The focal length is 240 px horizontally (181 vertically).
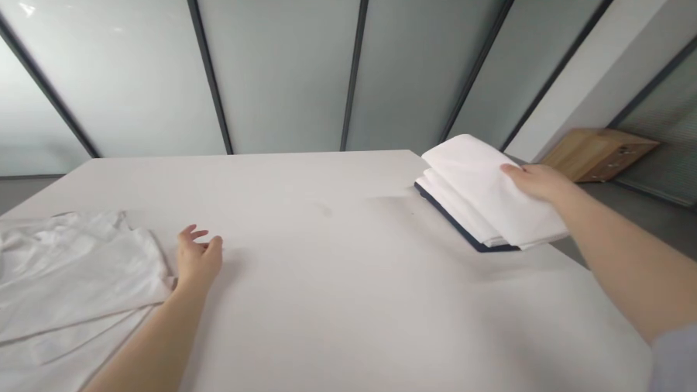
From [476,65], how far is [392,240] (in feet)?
7.28

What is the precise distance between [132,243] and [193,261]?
0.20m

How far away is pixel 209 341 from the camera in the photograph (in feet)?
1.09

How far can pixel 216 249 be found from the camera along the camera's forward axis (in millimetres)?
391

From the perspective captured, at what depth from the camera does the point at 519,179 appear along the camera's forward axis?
45.2 centimetres

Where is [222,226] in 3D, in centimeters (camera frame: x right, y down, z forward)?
(-28.9, 9.1, 52.5)

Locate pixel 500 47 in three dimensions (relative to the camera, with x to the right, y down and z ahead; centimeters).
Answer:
(111.6, -147.1, 186.5)

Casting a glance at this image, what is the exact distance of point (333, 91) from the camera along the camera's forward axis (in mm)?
1779

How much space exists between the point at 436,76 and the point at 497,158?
1.85 m

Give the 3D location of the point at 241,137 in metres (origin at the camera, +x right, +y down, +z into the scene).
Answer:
(-0.878, -0.640, 1.858)

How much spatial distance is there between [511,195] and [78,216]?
2.951ft

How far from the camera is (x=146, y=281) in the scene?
36.7cm

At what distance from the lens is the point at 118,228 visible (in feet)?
1.54

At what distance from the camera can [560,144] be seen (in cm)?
267.9

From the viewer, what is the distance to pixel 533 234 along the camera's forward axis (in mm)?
435

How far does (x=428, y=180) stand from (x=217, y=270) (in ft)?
1.91

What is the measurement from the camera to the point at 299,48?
149.4cm
